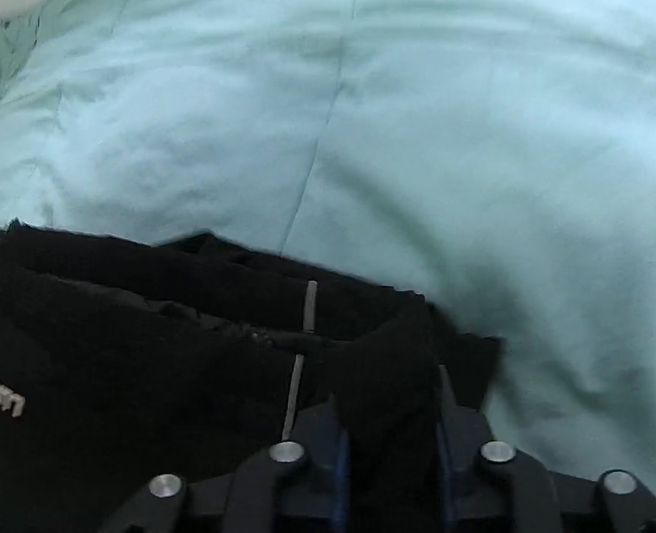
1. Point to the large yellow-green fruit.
This photo doesn't show any large yellow-green fruit.
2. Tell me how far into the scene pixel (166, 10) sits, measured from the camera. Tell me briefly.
Around 386 millimetres.
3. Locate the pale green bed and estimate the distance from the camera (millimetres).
(590, 131), 186 millimetres
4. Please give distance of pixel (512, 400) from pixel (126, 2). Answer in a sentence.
I'd say 632 millimetres.
